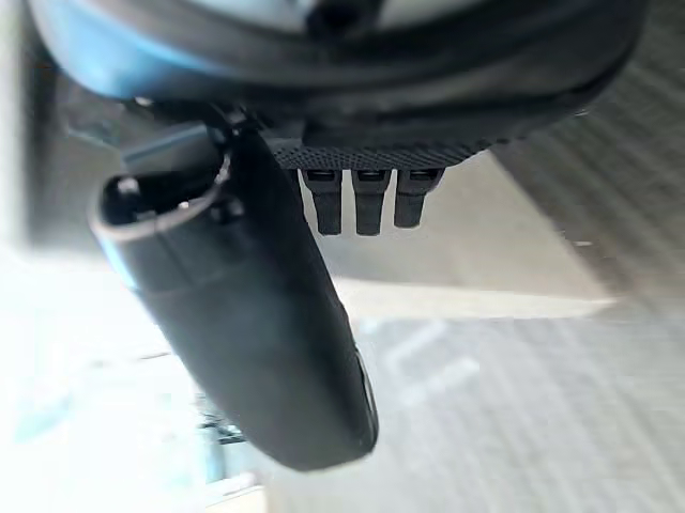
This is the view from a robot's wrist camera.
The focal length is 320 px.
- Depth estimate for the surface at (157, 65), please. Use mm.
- about 45 millimetres
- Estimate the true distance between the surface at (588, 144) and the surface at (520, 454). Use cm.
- about 63.7 centimetres
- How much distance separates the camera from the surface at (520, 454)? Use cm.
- about 66.9 centimetres
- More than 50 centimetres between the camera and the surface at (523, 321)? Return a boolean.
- true
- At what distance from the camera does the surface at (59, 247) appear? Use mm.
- about 161 millimetres
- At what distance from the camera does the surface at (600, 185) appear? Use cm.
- about 59.3 centimetres
